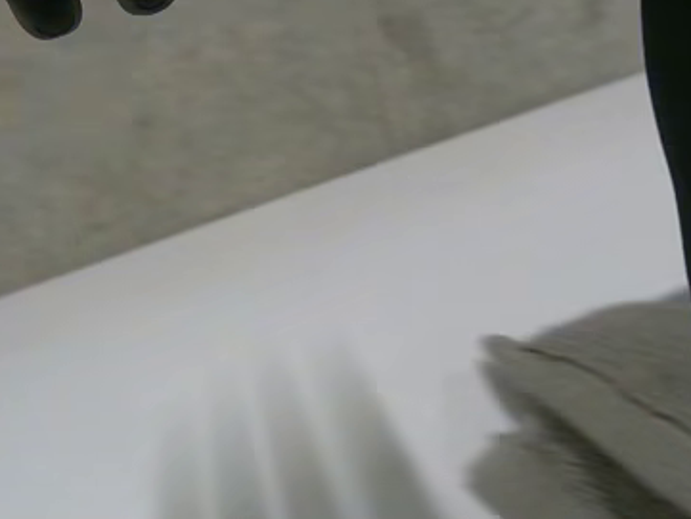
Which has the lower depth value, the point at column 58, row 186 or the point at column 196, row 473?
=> Looking at the point at column 58, row 186 and the point at column 196, row 473, the camera sits closer to the point at column 196, row 473.
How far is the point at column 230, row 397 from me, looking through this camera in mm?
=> Measured from the camera, the point at column 230, row 397 is 439 millimetres away.
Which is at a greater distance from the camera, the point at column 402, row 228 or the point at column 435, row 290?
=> When the point at column 402, row 228 and the point at column 435, row 290 are compared by camera distance, the farther is the point at column 402, row 228.
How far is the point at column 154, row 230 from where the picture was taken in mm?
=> The depth of the point at column 154, row 230 is 656 millimetres.
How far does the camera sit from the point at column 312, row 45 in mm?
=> The distance from the camera to the point at column 312, row 45 is 650 millimetres.
